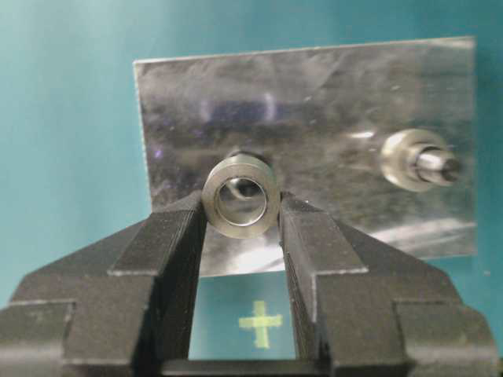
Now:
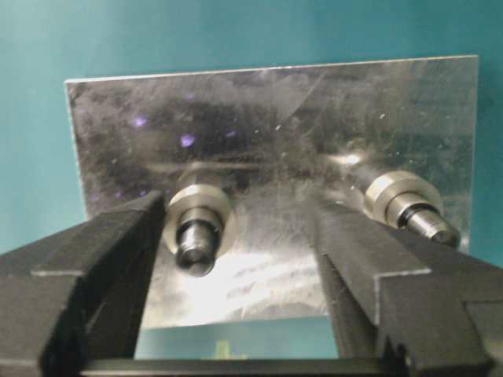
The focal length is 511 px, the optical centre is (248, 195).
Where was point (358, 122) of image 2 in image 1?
[375, 93]
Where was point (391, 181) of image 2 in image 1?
[404, 134]
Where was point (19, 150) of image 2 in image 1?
[89, 128]
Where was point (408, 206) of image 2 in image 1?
[417, 151]
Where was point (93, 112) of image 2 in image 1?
[156, 87]
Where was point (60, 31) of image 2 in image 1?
[126, 28]
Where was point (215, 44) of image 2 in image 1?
[253, 36]
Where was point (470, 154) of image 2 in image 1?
[471, 120]
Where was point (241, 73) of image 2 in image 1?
[277, 53]
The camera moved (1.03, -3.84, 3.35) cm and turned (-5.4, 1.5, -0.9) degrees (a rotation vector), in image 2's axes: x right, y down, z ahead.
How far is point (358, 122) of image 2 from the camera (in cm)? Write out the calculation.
In image 1: (375, 93)
Lens distortion: small
Without the rotation = (375, 93) rotated by (5.4, -1.5, 0.9) degrees = (366, 45)
Parallax in y = 45 − 122 = -77 px
Pixels from centre = 45 − 195 = -150 px
Depth = (focal length × move down − pixels from centre × move ahead) ÷ parallax = (511 × (-3.84) − (-150) × 3.35) ÷ (-77) = (-1962.24 − (-502.5)) ÷ (-77) = -1459.74 ÷ (-77) = 19.0 cm
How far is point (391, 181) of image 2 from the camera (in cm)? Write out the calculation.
In image 1: (404, 134)
Lens distortion: small
Without the rotation = (404, 134) rotated by (5.4, -1.5, 0.9) degrees = (393, 88)
Parallax in y = 88 − 181 = -93 px
Pixels from centre = 88 − 195 = -107 px
Depth = (focal length × move down − pixels from centre × move ahead) ÷ parallax = (511 × (-3.84) − (-107) × 3.35) ÷ (-93) = (-1962.24 − (-358.45)) ÷ (-93) = -1603.79 ÷ (-93) = 17.2 cm
